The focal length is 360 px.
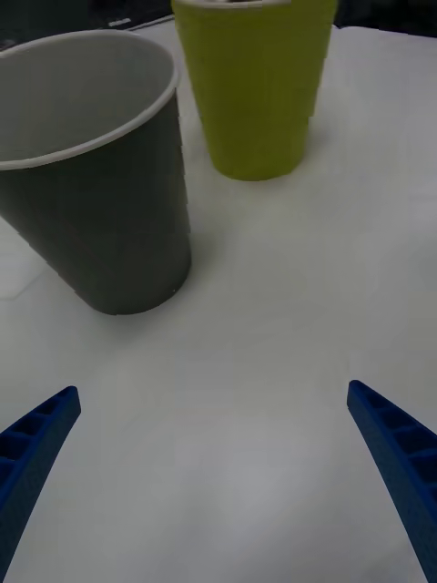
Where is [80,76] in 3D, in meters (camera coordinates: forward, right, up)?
(0.360, -0.139, 0.221)

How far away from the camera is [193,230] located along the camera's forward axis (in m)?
0.50

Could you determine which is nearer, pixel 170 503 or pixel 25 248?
pixel 170 503

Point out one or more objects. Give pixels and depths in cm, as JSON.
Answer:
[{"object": "gray bin", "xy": [96, 182], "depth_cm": 25.7}, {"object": "green bin", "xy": [254, 86], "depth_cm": 41.7}]

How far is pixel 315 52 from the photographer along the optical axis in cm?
40.3

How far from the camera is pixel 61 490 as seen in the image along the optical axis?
12.79 inches

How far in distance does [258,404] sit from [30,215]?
0.26 meters

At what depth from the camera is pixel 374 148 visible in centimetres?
55.8

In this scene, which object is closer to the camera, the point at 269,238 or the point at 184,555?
the point at 184,555

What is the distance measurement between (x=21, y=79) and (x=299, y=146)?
360 mm

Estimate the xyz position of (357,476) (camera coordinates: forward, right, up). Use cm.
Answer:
(31.2, 12.3, -16.1)

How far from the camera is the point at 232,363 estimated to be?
38.3 cm

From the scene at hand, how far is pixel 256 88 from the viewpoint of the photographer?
0.42 meters

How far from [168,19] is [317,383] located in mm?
1021

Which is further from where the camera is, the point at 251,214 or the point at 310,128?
the point at 310,128

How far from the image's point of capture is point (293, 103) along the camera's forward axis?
44.5 centimetres

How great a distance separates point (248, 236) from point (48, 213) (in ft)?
0.89

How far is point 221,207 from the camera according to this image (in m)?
0.52
